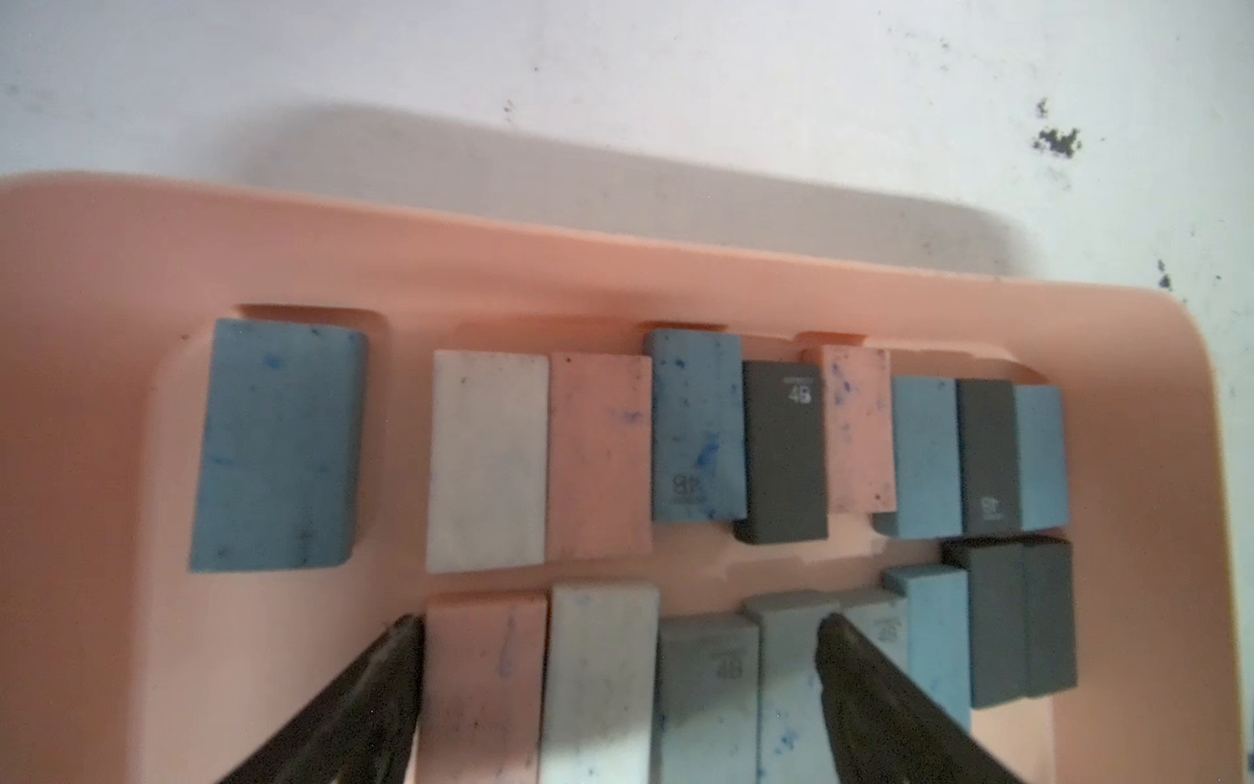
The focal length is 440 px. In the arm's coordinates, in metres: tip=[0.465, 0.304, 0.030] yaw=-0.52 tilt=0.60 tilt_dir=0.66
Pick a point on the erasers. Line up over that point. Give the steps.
Erasers: at (488, 462)
Spot straight below the gripper: (619, 627)
Gap right in the image ~ -0.029 m
Gap up in the image ~ 0.035 m
Image right, in the arm's axes = (cos(yaw), sin(yaw)) = (cos(-0.52), sin(-0.52)) = (0.868, -0.497)
Image up, in the arm's axes = (-sin(yaw), cos(yaw)) = (0.497, 0.868)
Move = gap right * image right + gap up * image up = -0.029 * (0.868, -0.497) + 0.035 * (0.497, 0.868) = (-0.008, 0.045) m
New position = tip + move = (0.465, 0.304) + (-0.008, 0.045) = (0.457, 0.349) m
Distance to move = sqrt((-0.008)**2 + 0.045**2) = 0.046 m
Lined up to begin with (within 0.02 m)? 0.046 >= 0.02, so no
